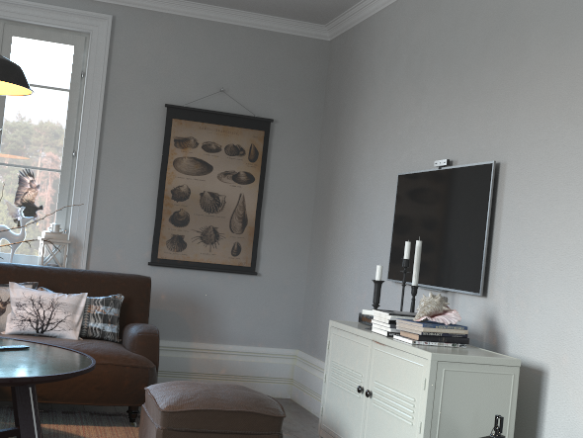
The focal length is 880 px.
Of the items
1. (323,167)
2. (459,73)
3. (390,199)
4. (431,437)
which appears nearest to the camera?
(431,437)

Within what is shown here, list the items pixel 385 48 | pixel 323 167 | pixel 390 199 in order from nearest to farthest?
pixel 390 199 → pixel 385 48 → pixel 323 167

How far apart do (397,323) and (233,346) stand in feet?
9.19

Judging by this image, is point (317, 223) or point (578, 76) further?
point (317, 223)

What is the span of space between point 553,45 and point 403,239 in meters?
1.48

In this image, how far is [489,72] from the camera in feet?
13.6

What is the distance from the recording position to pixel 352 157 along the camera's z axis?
5.81 m

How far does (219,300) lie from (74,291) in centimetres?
123

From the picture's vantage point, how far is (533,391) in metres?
3.52

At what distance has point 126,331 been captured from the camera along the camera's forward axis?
5.22 m

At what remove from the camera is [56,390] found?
183 inches

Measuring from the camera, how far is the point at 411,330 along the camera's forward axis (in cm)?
359

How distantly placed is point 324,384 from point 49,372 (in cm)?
140

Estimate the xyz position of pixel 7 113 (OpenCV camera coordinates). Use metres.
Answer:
(-1.92, -0.71, 5.90)

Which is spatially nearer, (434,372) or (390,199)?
(434,372)

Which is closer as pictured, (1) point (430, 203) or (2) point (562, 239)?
(2) point (562, 239)

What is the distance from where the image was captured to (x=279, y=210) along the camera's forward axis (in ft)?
21.0

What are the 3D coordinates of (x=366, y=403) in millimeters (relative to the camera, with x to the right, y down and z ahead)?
(324, 803, 3803)

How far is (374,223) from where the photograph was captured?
5.30 m

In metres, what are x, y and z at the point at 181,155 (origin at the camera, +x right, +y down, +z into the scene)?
(-0.77, -0.44, 6.15)

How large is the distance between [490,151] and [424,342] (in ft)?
3.36

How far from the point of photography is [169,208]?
20.1ft

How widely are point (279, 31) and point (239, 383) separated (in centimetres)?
256
